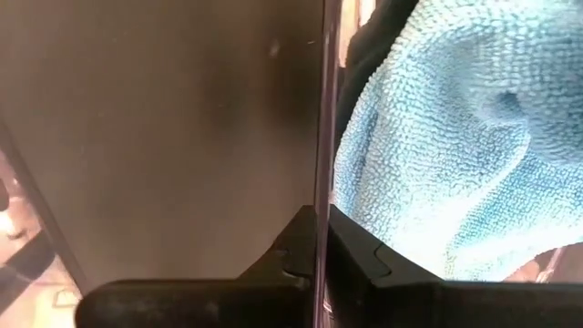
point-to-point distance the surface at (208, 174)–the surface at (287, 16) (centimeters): 8.9
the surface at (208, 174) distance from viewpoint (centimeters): 16.1
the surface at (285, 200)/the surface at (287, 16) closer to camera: surface at (287, 16)
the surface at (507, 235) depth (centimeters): 13.9
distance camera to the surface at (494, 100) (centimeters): 11.3
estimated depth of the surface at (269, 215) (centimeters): 16.9
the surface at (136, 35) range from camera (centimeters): 13.2
